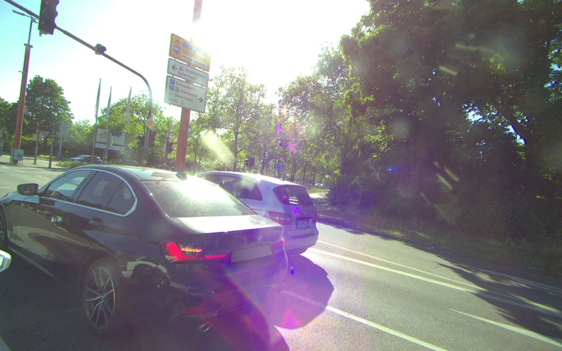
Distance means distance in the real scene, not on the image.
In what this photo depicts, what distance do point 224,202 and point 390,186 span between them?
14.7m

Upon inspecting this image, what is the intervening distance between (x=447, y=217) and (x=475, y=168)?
3981 mm

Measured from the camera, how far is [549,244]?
10032 millimetres

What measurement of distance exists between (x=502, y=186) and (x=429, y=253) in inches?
293

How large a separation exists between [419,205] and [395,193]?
5.72ft

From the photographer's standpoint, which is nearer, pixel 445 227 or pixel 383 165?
pixel 445 227

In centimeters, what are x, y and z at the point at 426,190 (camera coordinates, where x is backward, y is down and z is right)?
(-1567, 38, 782)

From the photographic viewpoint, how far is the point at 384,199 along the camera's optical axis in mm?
15687

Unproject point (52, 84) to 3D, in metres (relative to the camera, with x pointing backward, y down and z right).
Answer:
(-56.02, -18.48, -44.48)

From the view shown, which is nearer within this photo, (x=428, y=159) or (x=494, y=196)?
(x=494, y=196)

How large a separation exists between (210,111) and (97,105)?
1270 centimetres

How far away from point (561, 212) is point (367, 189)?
7397 millimetres

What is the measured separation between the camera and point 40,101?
52.1 meters

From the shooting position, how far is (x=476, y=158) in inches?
586

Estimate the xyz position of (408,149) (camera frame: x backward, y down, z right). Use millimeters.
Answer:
(-12696, -1459, 5536)

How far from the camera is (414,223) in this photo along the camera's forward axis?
42.3ft

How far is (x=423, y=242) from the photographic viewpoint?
33.8 ft

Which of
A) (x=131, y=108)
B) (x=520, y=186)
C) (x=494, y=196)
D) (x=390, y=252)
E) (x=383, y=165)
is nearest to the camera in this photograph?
(x=390, y=252)

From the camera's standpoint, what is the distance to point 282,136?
31516mm

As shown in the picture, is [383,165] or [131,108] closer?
[383,165]

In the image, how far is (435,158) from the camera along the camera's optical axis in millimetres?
15455

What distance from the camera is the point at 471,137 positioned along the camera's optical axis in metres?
14.2

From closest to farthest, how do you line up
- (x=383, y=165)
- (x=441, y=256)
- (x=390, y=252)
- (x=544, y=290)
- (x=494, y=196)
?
(x=544, y=290)
(x=390, y=252)
(x=441, y=256)
(x=494, y=196)
(x=383, y=165)
